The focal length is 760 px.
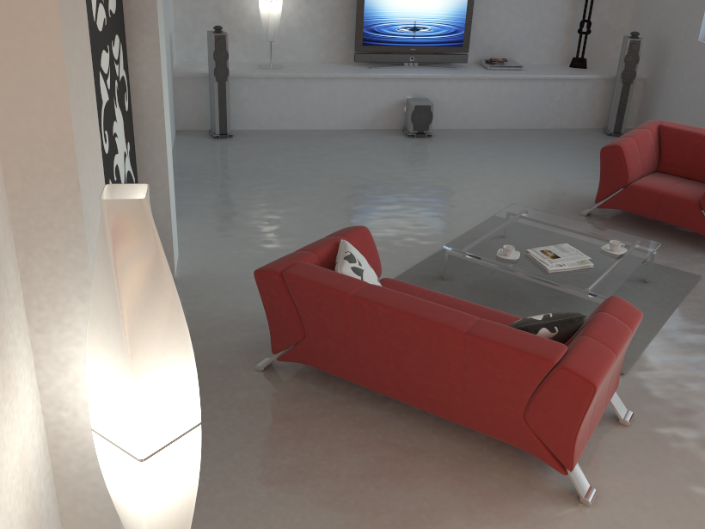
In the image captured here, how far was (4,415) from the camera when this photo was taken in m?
2.02

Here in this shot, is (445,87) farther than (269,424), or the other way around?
(445,87)

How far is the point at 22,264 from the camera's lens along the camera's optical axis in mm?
2184

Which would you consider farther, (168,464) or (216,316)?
(216,316)

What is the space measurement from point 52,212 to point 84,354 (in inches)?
18.7

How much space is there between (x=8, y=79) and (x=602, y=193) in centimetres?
548

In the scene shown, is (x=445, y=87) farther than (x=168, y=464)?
Yes

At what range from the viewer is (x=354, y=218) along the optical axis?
645 cm

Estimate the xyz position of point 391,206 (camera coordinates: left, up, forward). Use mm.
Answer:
(-344, 507, 6730)

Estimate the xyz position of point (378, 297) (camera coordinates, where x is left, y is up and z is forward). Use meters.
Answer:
(-0.13, -0.16, 3.66)

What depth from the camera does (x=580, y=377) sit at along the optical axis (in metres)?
3.17

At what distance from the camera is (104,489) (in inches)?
102

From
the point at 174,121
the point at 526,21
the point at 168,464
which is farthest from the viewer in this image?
the point at 526,21

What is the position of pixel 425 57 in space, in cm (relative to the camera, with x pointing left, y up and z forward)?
(-85, 244, 901)

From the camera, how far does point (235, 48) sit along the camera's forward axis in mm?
8876

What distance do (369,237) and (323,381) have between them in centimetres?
90

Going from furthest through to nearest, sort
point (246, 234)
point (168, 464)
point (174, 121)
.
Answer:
point (174, 121) → point (246, 234) → point (168, 464)

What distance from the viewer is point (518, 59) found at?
9.44 m

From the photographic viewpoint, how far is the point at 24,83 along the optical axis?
6.45 ft

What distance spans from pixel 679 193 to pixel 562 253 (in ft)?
5.33

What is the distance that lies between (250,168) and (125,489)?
5566 millimetres

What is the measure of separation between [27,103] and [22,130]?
75 mm

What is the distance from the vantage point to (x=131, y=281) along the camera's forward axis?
192 centimetres
